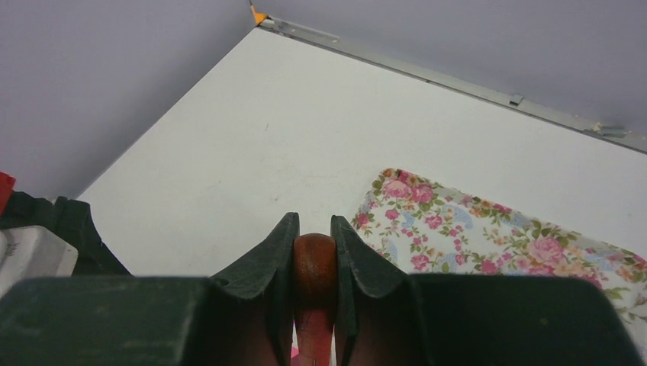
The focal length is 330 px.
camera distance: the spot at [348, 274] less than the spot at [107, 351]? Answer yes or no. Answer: no
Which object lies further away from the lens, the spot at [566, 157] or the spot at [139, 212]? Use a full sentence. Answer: Checking the spot at [566, 157] against the spot at [139, 212], the farther from the camera turns out to be the spot at [139, 212].
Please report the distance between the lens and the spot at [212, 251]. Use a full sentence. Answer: From the lens, the spot at [212, 251] is about 0.430 meters away.
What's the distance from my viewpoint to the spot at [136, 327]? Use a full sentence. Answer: The range from the camera to the spot at [136, 327] is 0.030 meters.
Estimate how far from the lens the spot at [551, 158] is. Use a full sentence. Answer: The spot at [551, 158] has a depth from the camera of 0.417 meters.
